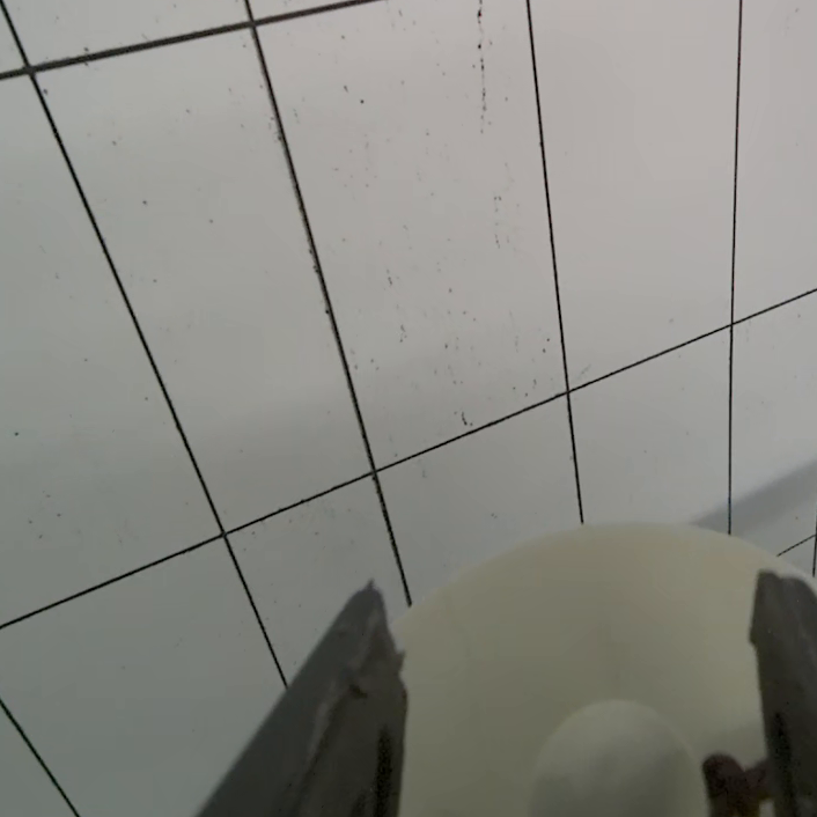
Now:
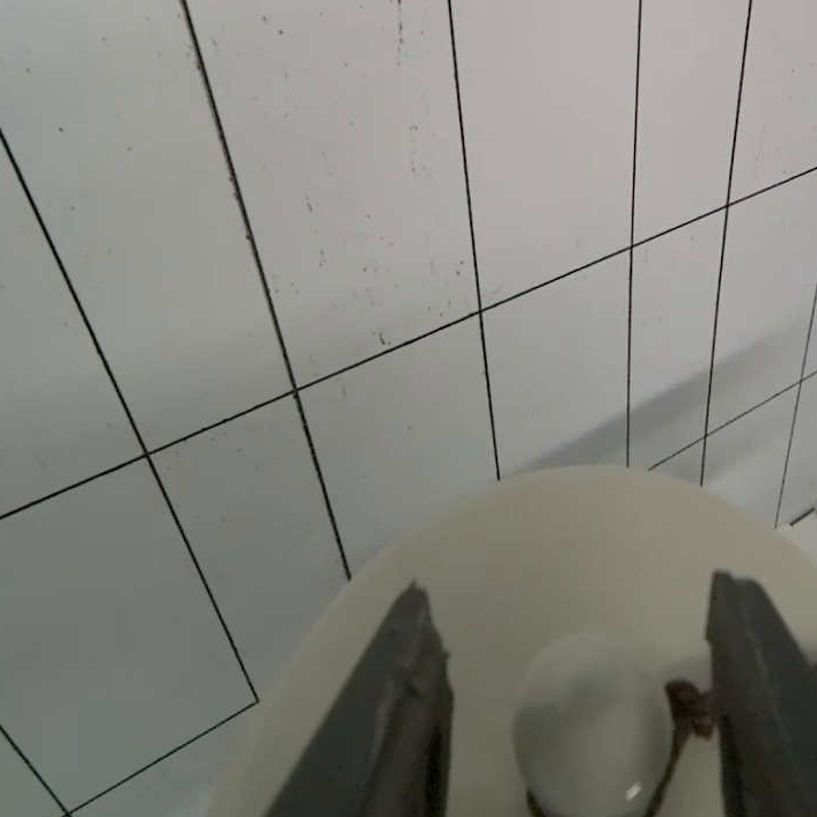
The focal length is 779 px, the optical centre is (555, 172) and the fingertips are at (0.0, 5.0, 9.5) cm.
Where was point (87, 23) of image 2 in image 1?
[172, 96]
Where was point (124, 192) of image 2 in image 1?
[205, 265]
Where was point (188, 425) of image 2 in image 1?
[265, 505]
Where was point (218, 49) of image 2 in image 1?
[299, 119]
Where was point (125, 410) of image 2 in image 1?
[203, 488]
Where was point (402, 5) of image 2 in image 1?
[485, 71]
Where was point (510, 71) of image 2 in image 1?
[599, 138]
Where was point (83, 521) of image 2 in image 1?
[161, 601]
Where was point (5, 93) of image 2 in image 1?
[92, 166]
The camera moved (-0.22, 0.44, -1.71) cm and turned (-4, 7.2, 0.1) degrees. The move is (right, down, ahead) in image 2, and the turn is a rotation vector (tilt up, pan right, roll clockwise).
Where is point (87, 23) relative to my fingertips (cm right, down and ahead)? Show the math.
In image 1: (172, 96)
Lens distortion: small
Without the rotation = (172, 96) rotated by (4, -7.2, -0.1) degrees = (37, 34)
Parallax in x = 37 - 87 = -50 px
Pixels from centre = 37 - 555 = -518 px
Depth = (focal length * move right - pixels from centre * move ahead) / parallax = (779 * (-0.22) - (-518) * (-1.71)) / (-50) = (-171.38 - 885.78) / (-50) = -1057.16 / (-50) = 21.1 cm
Right of the camera ≈ -12.7 cm
Down from the camera ≈ -3.8 cm
From the fingertips = (right, down, depth) - fingertips = (-12.7, -3.8, 21.1) - (0.0, 5.0, 9.5) = (-12.7, -8.8, 11.6) cm
Would closing now pinch that exact spot? no
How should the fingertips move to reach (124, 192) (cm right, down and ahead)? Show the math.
In image 1: (205, 265)
Lens distortion: small
Without the rotation = (205, 265) rotated by (4, -7.2, -0.1) degrees = (82, 215)
Parallax in x = 82 - 124 = -42 px
Pixels from centre = 82 - 555 = -473 px
Depth = (focal length * move right - pixels from centre * move ahead) / parallax = (779 * (-0.22) - (-473) * (-1.71)) / (-42) = (-171.38 - 808.83) / (-42) = -980.21 / (-42) = 23.3 cm
Right of the camera = (x - centre x) * depth / focal length = (124 - 555) * 23.3 / 779 = -12.9 cm
Down from the camera = (y - centre y) * depth / focal length = (192 - 172) * 23.3 / 779 = 0.6 cm
From the fingertips = (right, down, depth) - fingertips = (-12.9, 0.6, 23.3) - (0.0, 5.0, 9.5) = (-12.9, -4.4, 13.8) cm
Would closing now pinch that exact spot? no
